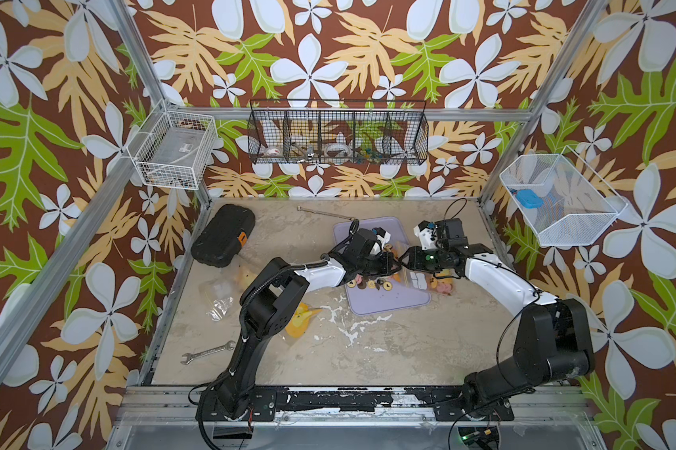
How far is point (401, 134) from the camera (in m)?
1.00
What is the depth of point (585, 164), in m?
0.76
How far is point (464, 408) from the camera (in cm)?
72.9
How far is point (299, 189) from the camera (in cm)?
124.1
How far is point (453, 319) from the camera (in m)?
0.92
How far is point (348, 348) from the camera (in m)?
0.85
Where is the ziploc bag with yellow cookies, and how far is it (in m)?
(214, 291), 0.935 m
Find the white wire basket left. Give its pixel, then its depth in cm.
(172, 149), 87.0 cm
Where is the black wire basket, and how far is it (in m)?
(379, 132), 0.988 m
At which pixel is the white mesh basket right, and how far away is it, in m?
(578, 206), 0.786 m
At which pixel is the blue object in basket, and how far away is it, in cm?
(528, 198), 86.5 cm
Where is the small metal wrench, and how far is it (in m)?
(190, 356), 0.827 m
